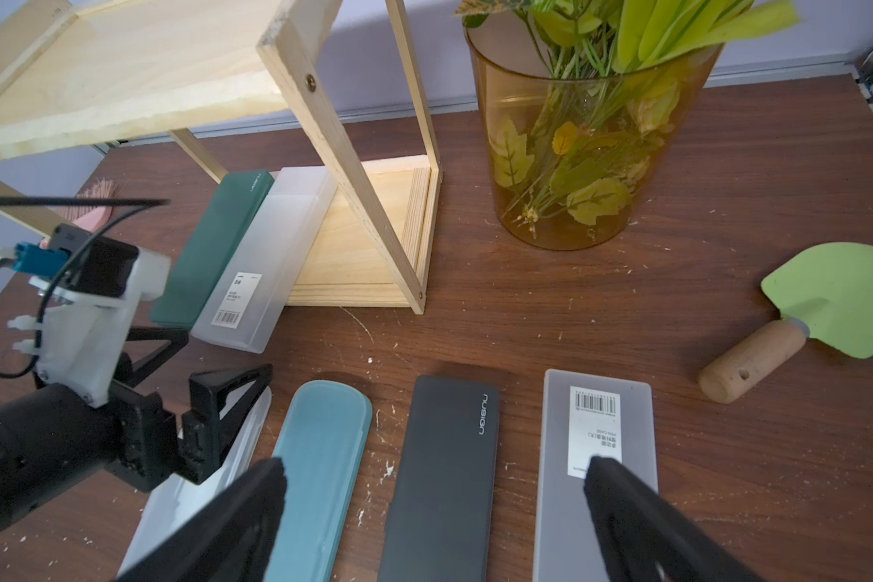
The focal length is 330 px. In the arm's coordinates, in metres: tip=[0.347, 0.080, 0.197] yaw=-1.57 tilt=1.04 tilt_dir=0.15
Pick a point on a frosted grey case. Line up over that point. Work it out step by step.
Frosted grey case: at (567, 554)
Spot straight below the gripper: (476, 496)
Gap right in the picture ≈ 0.053 m
Gap up in the picture ≈ -0.029 m
Picture right, in the arm's axes = (cos(yaw), sin(yaw)) = (cos(-1.57), sin(-1.57)) = (0.001, -1.000)
Picture up, in the arm's axes = (-sin(yaw), cos(yaw)) = (1.000, 0.001)
Move = gap right × picture right + gap up × picture up = 0.053 × (0.001, -1.000) + (-0.029) × (1.000, 0.001) = (-0.029, -0.053) m
Goal = tip + move = (0.347, 0.080) + (-0.029, -0.053) = (0.318, 0.027) m
Length of the move = √((-0.029)² + (-0.053)²) = 0.060 m
Lined up to begin with (within 0.02 m)? 0.060 ≥ 0.02, so no
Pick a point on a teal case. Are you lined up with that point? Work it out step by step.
Teal case: at (328, 421)
Spot straight below the gripper: (476, 496)
Gap right in the picture ≈ -0.125 m
Gap up in the picture ≈ 0.053 m
Picture right, in the arm's axes = (cos(yaw), sin(yaw)) = (cos(-1.57), sin(-1.57)) = (0.001, -1.000)
Picture up, in the arm's axes = (-sin(yaw), cos(yaw)) = (1.000, 0.001)
Move = gap right × picture right + gap up × picture up = -0.125 × (0.001, -1.000) + 0.053 × (1.000, 0.001) = (0.053, 0.125) m
Goal = tip + move = (0.347, 0.080) + (0.053, 0.125) = (0.400, 0.205) m
Length of the move = √(0.053² + 0.125²) = 0.136 m
Lined up (within 0.02 m)? 0.136 ≥ 0.02, so no
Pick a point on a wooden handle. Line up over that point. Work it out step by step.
Wooden handle: at (729, 377)
Spot straight below the gripper: (476, 496)
Gap right in the picture ≈ 0.170 m
Gap up in the picture ≈ 0.063 m
Picture right, in the arm's axes = (cos(yaw), sin(yaw)) = (cos(-1.57), sin(-1.57)) = (0.001, -1.000)
Picture up, in the arm's axes = (-sin(yaw), cos(yaw)) = (1.000, 0.001)
Move = gap right × picture right + gap up × picture up = 0.170 × (0.001, -1.000) + 0.063 × (1.000, 0.001) = (0.063, -0.170) m
Goal = tip + move = (0.347, 0.080) + (0.063, -0.170) = (0.410, -0.090) m
Length of the move = √(0.063² + (-0.170)²) = 0.181 m
Lined up to begin with (within 0.02 m)? 0.181 ≥ 0.02, so no
